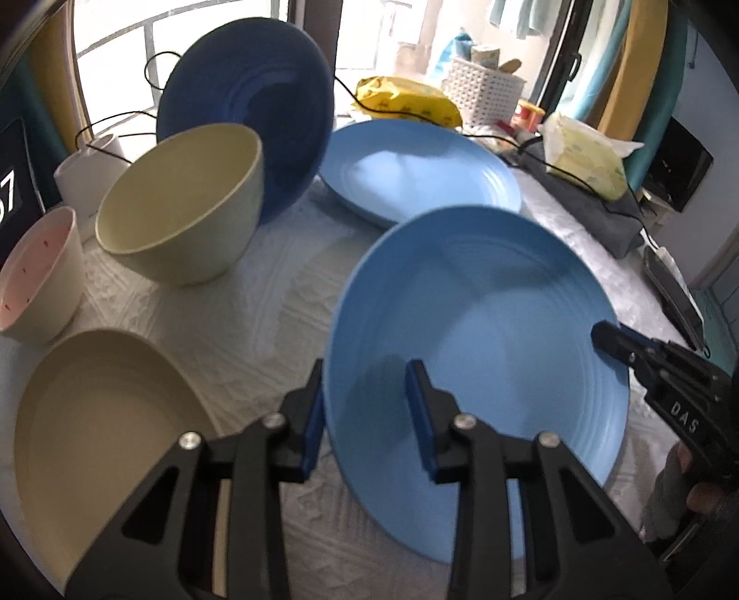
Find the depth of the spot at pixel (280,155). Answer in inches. 7
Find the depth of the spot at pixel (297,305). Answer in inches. 7
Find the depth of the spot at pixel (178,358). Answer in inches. 5
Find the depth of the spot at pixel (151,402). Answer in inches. 4
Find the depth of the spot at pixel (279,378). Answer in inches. 6
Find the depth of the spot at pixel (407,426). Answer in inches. 5
